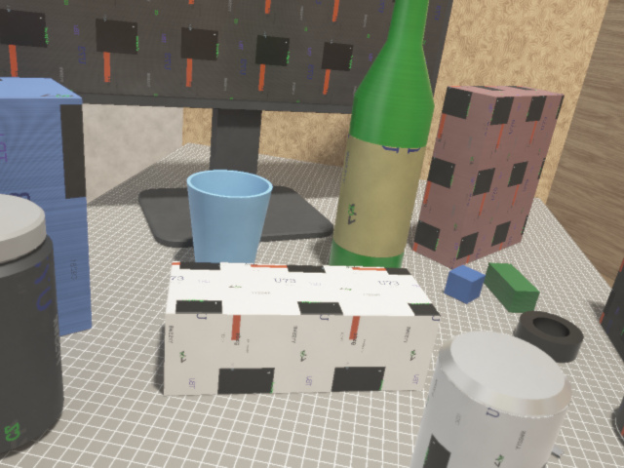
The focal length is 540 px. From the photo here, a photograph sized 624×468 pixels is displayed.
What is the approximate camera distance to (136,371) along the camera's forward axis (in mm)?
389

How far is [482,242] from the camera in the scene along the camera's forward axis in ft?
2.11

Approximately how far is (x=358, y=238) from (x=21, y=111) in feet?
1.00

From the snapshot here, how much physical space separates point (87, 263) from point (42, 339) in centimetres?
11.4

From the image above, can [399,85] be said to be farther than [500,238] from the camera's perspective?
No

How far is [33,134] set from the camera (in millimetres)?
349

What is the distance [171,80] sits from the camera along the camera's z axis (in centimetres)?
58.5

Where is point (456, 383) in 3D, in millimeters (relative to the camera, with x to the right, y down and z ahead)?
(56, 58, 208)

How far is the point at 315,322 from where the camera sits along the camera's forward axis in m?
0.37

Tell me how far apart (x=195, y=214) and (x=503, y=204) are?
0.37 meters

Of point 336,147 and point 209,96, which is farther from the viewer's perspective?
point 336,147

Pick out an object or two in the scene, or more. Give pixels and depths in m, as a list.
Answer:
- monitor [200,71]: 0.594 m
- box [484,171]: 0.581 m

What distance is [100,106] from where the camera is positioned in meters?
2.56

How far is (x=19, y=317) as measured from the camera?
0.28 metres

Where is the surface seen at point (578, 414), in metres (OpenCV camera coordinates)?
(0.201, 0.136, 0.405)

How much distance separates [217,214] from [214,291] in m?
0.12

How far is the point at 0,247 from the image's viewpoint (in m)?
0.26

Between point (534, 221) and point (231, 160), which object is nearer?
point (231, 160)
